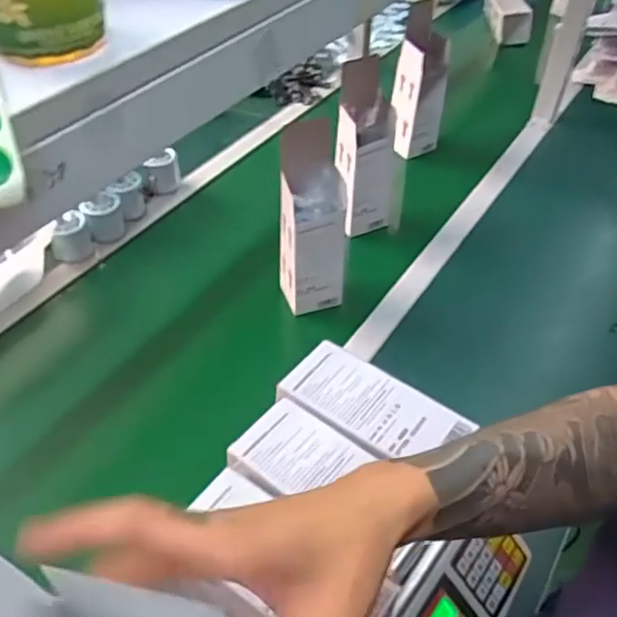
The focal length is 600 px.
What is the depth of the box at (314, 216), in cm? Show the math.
Edge pixels: (314, 118), (312, 312)
Physical span ≈ 25.3 cm
Apparent span = sqrt((314 - 312)^2 + (312 - 118)^2) = 194 px
Distance from the camera = focal length * physical span / apparent span = 600 * 25.3 / 194 = 78.2 cm
